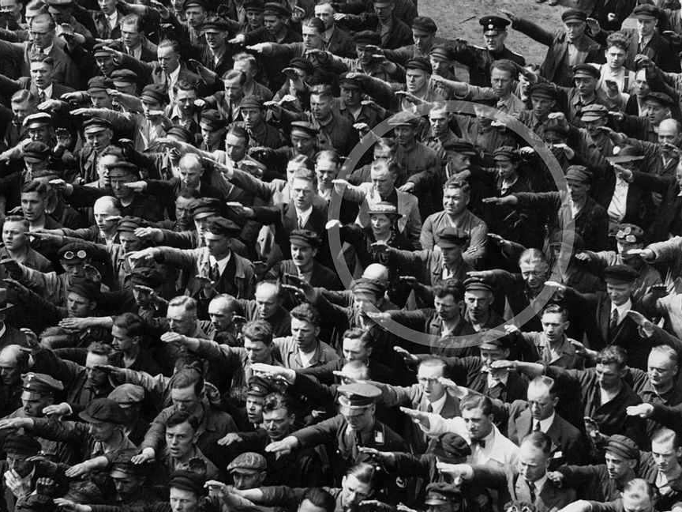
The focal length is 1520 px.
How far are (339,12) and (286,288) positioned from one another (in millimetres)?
6073

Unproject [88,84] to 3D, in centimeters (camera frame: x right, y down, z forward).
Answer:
(-353, -238, 2112)

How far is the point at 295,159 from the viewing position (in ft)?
61.0

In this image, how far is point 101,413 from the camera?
50.7 feet

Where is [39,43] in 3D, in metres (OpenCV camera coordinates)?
(-4.20, -2.95, 21.06)

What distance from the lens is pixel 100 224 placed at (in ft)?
60.5

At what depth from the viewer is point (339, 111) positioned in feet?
65.4

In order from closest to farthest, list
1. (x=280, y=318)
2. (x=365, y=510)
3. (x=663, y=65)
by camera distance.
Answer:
1. (x=365, y=510)
2. (x=280, y=318)
3. (x=663, y=65)

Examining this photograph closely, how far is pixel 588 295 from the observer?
55.7ft

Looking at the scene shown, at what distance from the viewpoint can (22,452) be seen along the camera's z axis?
1551 centimetres

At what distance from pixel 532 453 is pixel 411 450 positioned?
1.73 metres

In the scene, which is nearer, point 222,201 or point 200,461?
point 200,461

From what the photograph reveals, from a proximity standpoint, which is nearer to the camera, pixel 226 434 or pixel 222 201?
pixel 226 434

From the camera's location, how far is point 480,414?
1496cm

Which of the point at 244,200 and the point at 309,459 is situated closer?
the point at 309,459

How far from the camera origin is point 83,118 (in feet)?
67.1

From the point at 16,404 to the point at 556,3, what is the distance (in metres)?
11.6

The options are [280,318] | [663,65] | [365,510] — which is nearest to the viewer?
[365,510]

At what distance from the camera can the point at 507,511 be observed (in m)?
14.5

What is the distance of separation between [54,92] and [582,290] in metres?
7.88

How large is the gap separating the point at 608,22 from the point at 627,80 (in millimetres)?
2335

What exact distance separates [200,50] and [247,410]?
24.4 ft

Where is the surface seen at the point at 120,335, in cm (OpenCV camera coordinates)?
(-240, 86, 1647)
